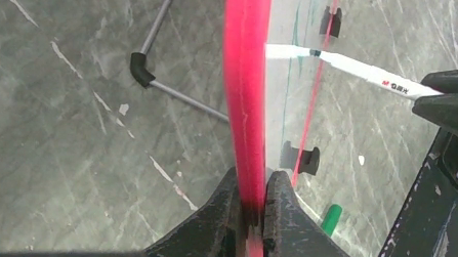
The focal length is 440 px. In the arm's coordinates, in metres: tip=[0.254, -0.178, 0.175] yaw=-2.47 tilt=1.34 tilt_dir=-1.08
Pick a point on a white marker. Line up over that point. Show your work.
White marker: at (380, 77)
Going straight down, the gripper lands at: (99, 234)
Error right in the image: about 0.092 m
Error up in the image: about 0.079 m
Image right, in the arm's axes = (cos(yaw), sin(yaw)) = (cos(-2.47), sin(-2.47)) = (-0.783, -0.622)
Image up, in the arm's axes = (-sin(yaw), cos(yaw)) = (0.622, -0.783)
Move = error right * image right + error up * image up = 0.092 * (-0.783, -0.622) + 0.079 * (0.622, -0.783) = (-0.023, -0.119) m
Goal = tip + move = (0.254, -0.178) + (-0.023, -0.119) = (0.231, -0.297) m
Distance to move = sqrt((-0.023)^2 + (-0.119)^2) = 0.121 m
Lined up before moving (within 0.02 m)? 0.121 >= 0.02, so no
